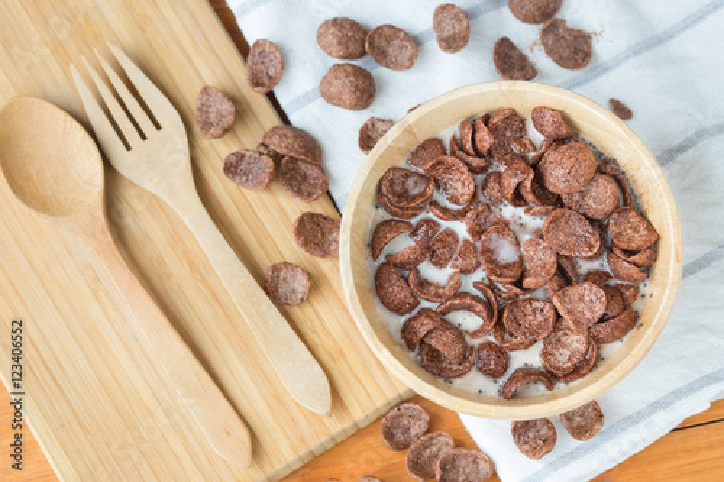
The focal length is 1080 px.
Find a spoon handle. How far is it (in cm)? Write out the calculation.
Position in the image: (178, 362)
Edge pixels: (97, 243), (248, 463)
Size in the image = √((248 - 97)² + (463 - 243)²) = 267 px
True size ≈ 11.5 cm
Distance = focal length × true size / size in the image = 1080 × 11.5 / 267 = 46.5 cm
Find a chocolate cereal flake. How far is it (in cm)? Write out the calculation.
Position in the image: (293, 144)
Edge pixels: (264, 135), (320, 152)
Size in the image = √((320 - 264)² + (152 - 135)²) = 59 px
True size ≈ 2.6 cm
Distance = focal length × true size / size in the image = 1080 × 2.6 / 59 = 47.6 cm
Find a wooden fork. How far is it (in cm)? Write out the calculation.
Position in the image: (184, 199)
Edge pixels: (97, 54), (326, 413)
Size in the image = √((326 - 97)² + (413 - 54)²) = 426 px
True size ≈ 18.5 cm
Distance = focal length × true size / size in the image = 1080 × 18.5 / 426 = 46.9 cm
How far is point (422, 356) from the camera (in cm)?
43.7
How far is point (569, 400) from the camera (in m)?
0.41
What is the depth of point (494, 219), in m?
0.43
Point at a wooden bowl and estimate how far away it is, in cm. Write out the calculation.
Position in the image: (587, 128)
Edge pixels: (341, 264), (676, 220)
Size in the image = √((676 - 341)² + (264 - 220)²) = 338 px
True size ≈ 13.2 cm
Distance = focal length × true size / size in the image = 1080 × 13.2 / 338 = 42.2 cm
